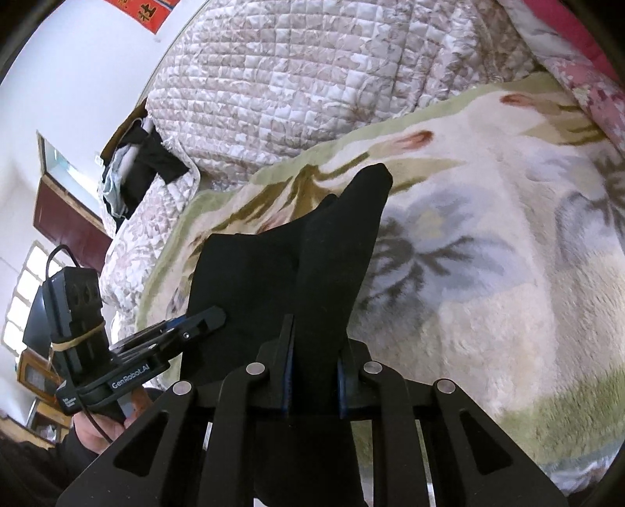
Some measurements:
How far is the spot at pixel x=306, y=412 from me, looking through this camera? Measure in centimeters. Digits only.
9.4
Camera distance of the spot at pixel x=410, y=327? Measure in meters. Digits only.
0.144
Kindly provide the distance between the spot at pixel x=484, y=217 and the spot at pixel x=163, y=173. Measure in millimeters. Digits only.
651
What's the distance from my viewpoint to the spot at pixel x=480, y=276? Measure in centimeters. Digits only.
12.7
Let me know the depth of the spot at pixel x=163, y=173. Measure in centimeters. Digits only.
50.2
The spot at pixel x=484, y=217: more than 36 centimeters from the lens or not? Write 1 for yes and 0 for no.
0
